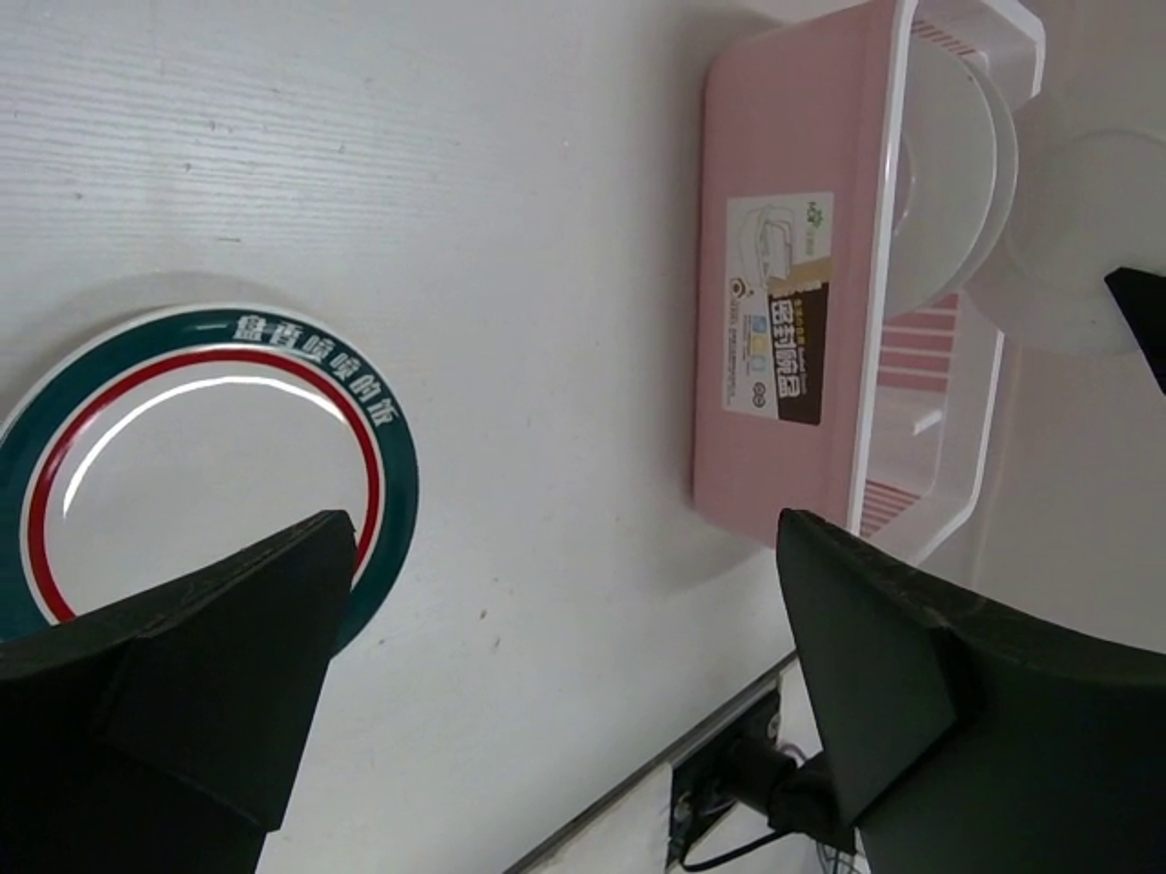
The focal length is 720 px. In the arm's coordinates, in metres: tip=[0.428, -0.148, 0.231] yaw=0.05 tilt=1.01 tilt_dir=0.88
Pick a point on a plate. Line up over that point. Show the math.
Plate: at (950, 135)
Where the gripper would land: (197, 413)
Offset right in the picture ≈ 0.369 m
Offset up in the picture ≈ 0.136 m
Picture right, in the arm's axes = (cos(yaw), sin(yaw)) = (cos(0.05), sin(0.05)) = (0.999, 0.050)
Picture up, in the arm's axes = (-sin(yaw), cos(yaw)) = (-0.050, 0.999)
Move = offset right × picture right + offset up × picture up = 0.369 × (0.999, 0.050) + 0.136 × (-0.050, 0.999) = (0.362, 0.154) m
Target = tip + move = (0.428, -0.148) + (0.362, 0.154) = (0.790, 0.006) m
Distance to move = √(0.362² + 0.154²) = 0.393 m
Lined up before moving (within 0.02 m)? 0.393 ≥ 0.02, so no
